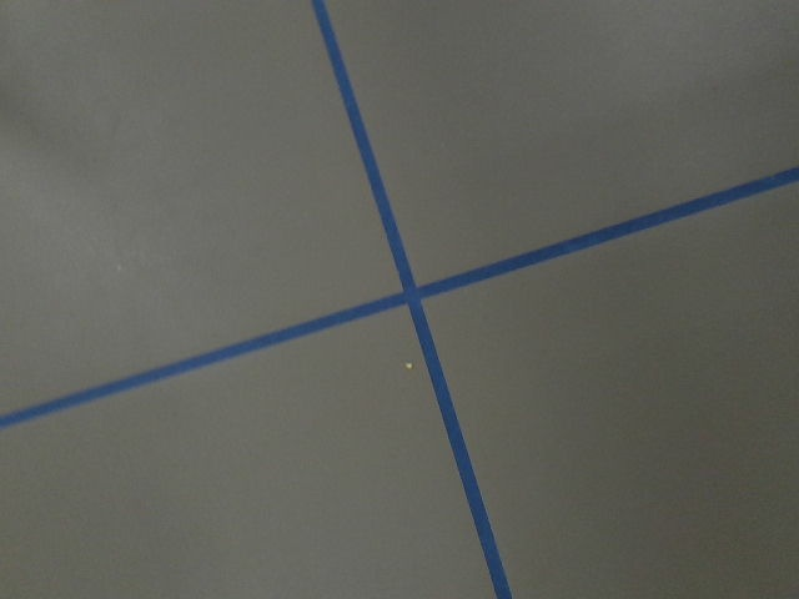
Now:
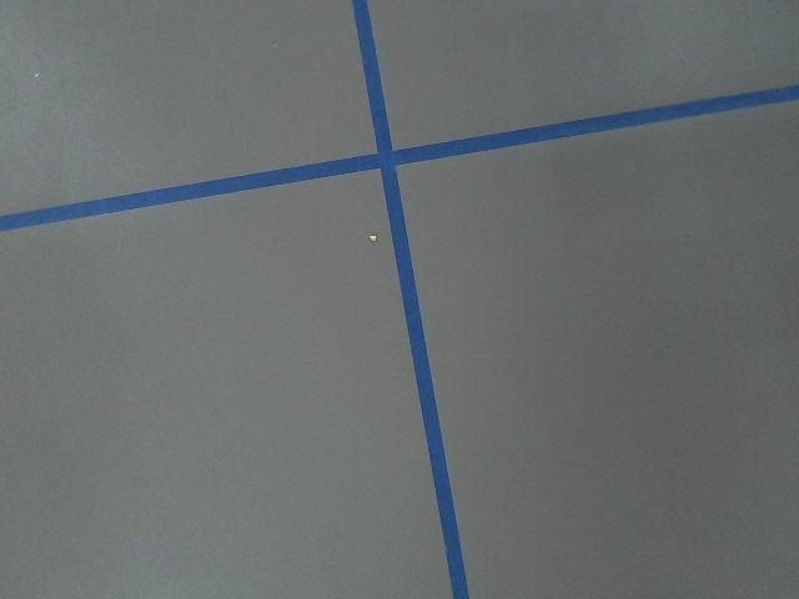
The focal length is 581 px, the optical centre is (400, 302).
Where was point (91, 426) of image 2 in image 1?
[186, 563]
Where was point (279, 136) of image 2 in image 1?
[318, 289]
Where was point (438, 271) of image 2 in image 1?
[472, 389]
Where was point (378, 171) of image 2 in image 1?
[406, 307]
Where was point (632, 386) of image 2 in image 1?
[674, 478]
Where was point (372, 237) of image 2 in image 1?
[408, 365]
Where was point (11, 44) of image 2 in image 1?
[98, 244]
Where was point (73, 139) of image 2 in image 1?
[152, 315]
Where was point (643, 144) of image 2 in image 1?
[645, 247]
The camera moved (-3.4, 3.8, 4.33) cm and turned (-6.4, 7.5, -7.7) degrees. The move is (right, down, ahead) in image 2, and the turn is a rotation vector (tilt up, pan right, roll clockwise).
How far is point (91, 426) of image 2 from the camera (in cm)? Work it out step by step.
In image 1: (186, 563)
Lens distortion: small
Corrected for the turn = (186, 563) rotated by (6.4, -7.5, 7.7) degrees = (76, 466)
Shift in y = 466 - 426 = 40 px
Pixels from centre = 466 - 302 = 164 px
Depth = (focal length * move down - pixels from centre * move ahead) / shift = (581 * 3.8 - 164 * 4.33) / 40 = (2207.8 - 710.12) / 40 = 1497.68 / 40 = 37.4 cm
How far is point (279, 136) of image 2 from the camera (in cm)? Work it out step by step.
In image 1: (318, 289)
Lens distortion: small
Corrected for the turn = (318, 289) rotated by (6.4, -7.5, 7.7) degrees = (244, 206)
Shift in y = 206 - 136 = 70 px
Pixels from centre = 206 - 302 = -96 px
Depth = (focal length * move down - pixels from centre * move ahead) / shift = (581 * 3.8 - (-96) * 4.33) / 70 = (2207.8 - (-415.68)) / 70 = 2623.48 / 70 = 37.5 cm
